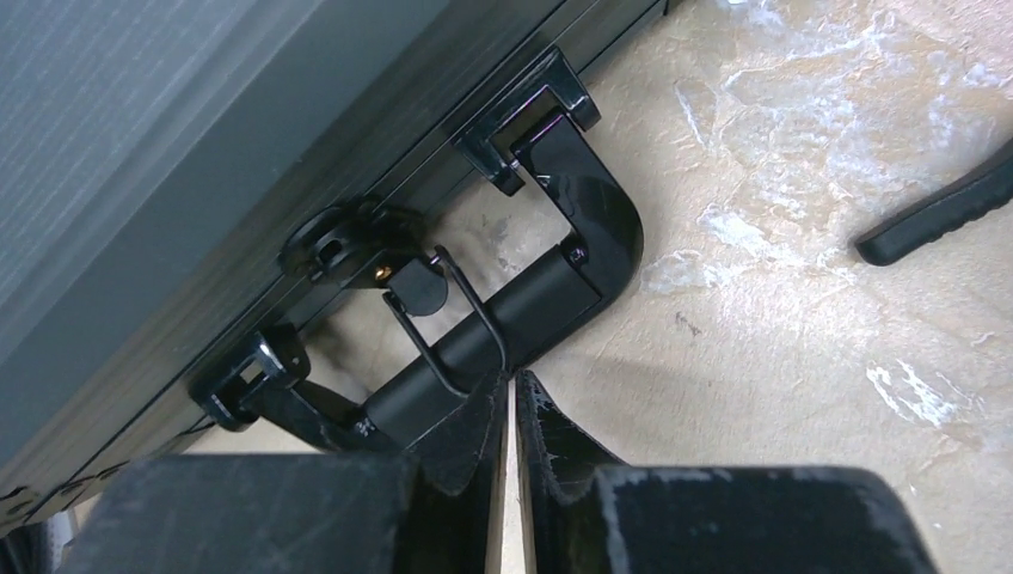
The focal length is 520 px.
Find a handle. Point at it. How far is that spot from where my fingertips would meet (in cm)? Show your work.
Where the fingertips would meet: pixel (509, 386), depth: about 14.8 cm
Handle: pixel (980, 191), depth: about 13.6 cm
Ahead = object depth - fingertip depth = 13.6 - 14.8 = -1.2 cm
Right of the fingertips: about 12.5 cm
Down from the fingertips: about -5.3 cm
Straight-line distance = sqrt(ahead^2 + right^2 + down^2) = sqrt((-1.2)^2 + 12.5^2 + (-5.3)^2) = 13.6 cm
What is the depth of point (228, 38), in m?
0.091
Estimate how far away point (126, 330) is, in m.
0.116
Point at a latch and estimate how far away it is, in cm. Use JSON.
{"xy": [356, 250], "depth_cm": 13.5}
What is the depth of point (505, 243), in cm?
18.4
